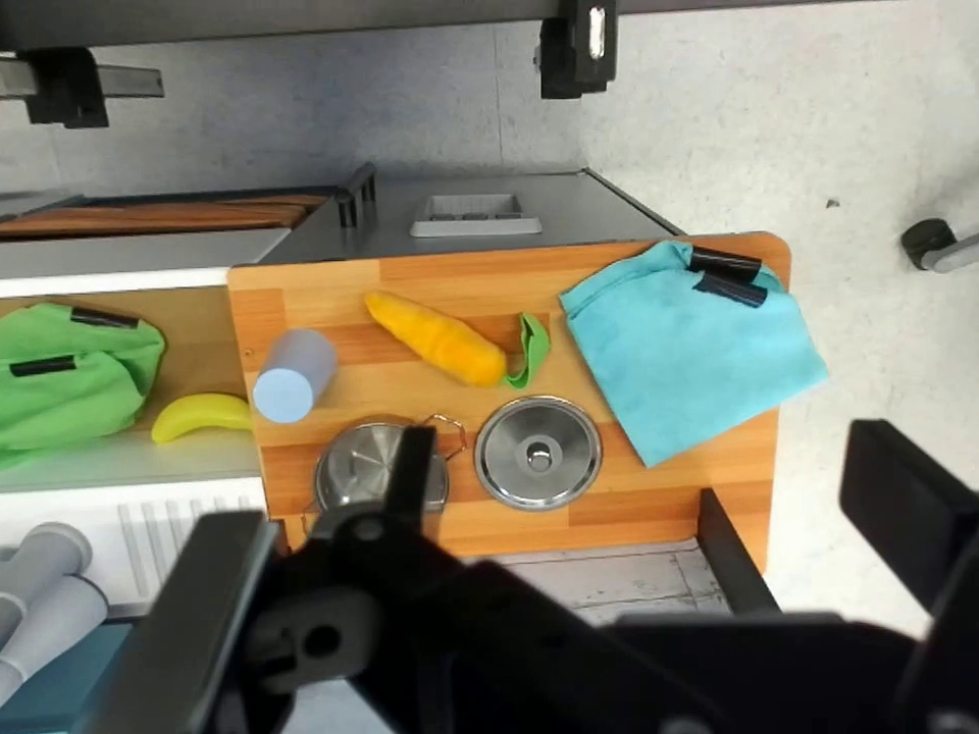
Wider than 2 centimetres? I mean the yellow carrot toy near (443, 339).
yes
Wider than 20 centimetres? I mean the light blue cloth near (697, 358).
no
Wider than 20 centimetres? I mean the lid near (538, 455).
no
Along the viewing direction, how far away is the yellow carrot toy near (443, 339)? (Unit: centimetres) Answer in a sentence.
In camera coordinates, the yellow carrot toy near (443, 339) has a depth of 50.6 centimetres.
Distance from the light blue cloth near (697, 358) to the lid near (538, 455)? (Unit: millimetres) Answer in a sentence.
The vector from the lid near (538, 455) to the light blue cloth near (697, 358) has a length of 139 millimetres.
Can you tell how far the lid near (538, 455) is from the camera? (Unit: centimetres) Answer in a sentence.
The distance from the camera to the lid near (538, 455) is 57.1 centimetres.
